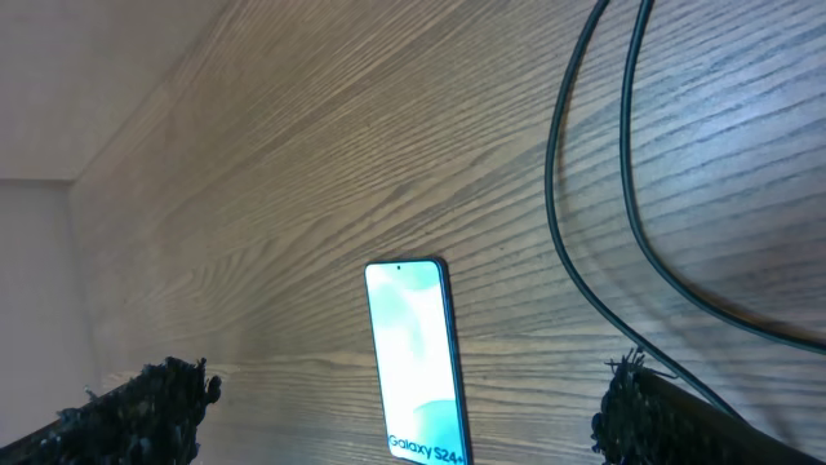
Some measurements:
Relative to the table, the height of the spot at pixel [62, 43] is 0.106 meters.
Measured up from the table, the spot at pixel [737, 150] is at 0.000 meters.
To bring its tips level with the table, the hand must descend 0.179 meters.
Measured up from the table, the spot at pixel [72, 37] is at 0.102 meters.
